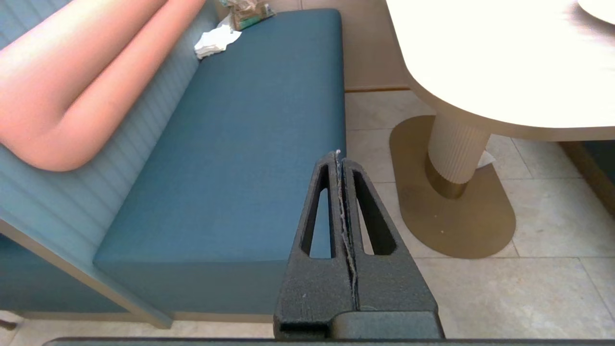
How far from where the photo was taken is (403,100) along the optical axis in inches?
63.60

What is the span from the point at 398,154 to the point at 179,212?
3.278 ft

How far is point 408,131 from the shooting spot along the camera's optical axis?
145.9cm

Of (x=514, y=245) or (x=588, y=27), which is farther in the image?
(x=514, y=245)

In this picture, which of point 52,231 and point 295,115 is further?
point 295,115

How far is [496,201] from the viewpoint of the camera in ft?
3.832

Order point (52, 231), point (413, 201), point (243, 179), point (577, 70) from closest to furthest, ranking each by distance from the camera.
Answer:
point (577, 70) < point (52, 231) < point (243, 179) < point (413, 201)

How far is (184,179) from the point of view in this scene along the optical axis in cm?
70.6

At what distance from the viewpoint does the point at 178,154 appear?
767mm

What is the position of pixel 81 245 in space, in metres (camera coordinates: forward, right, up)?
(0.570, -0.415, -0.126)

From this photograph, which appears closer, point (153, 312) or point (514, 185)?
point (153, 312)

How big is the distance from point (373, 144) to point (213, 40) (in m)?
0.787

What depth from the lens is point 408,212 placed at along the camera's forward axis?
46.21 inches

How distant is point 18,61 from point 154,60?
0.305 metres

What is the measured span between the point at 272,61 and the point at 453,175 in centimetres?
74.1

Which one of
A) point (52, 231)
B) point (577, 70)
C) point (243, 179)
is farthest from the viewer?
point (243, 179)

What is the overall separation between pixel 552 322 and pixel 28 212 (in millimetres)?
1257

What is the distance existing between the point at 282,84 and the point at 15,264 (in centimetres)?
74.2

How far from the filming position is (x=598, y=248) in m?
1.040

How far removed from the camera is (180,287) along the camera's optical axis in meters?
0.671

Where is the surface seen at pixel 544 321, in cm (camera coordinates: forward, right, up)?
(89.6, 68.0, -41.5)

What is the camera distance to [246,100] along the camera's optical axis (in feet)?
2.931

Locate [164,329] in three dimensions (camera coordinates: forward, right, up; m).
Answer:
(0.943, -0.435, -0.463)
